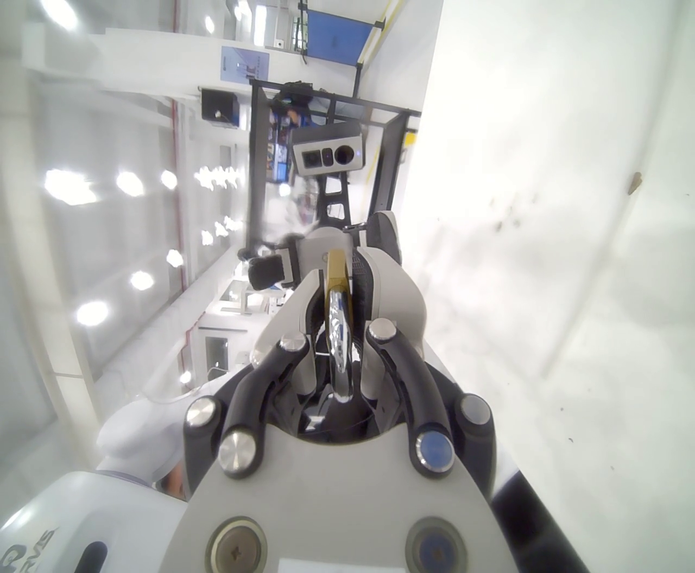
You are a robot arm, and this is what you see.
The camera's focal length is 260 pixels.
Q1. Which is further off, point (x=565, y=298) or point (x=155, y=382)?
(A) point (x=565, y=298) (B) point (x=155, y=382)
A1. B

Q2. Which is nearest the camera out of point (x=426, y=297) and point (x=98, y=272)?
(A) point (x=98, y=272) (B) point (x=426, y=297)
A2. B

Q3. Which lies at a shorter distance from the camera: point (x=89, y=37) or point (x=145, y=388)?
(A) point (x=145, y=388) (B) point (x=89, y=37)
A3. B

